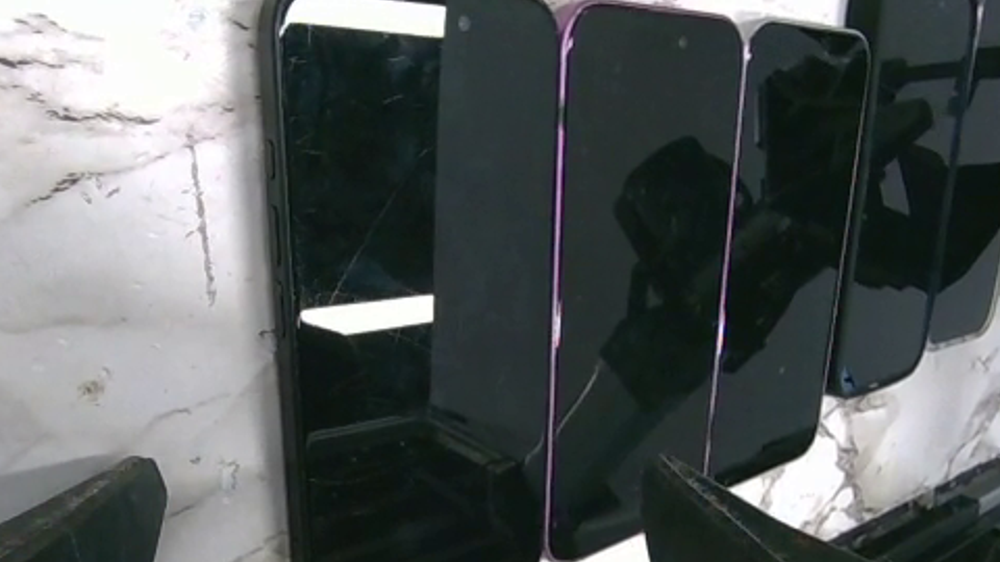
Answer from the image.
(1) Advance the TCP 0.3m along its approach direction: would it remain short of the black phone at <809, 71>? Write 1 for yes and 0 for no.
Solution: 0
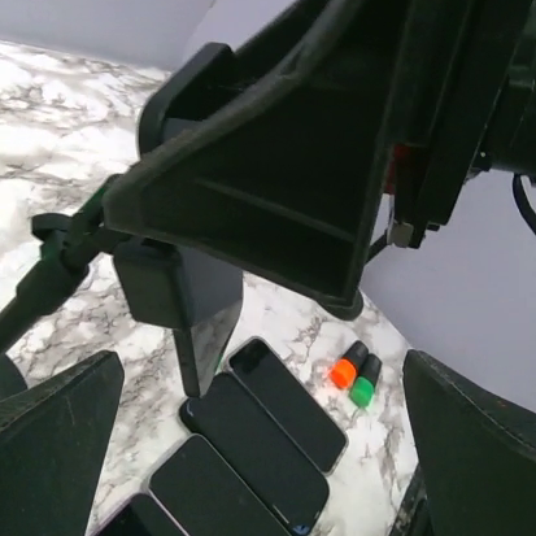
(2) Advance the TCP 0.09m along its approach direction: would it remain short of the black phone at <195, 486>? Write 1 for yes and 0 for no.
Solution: 0
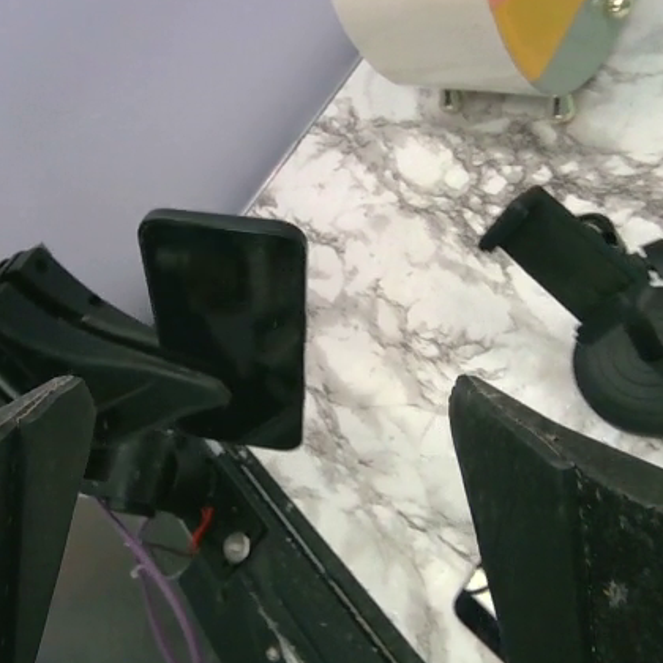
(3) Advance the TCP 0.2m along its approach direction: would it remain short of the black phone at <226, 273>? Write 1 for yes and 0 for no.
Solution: 0
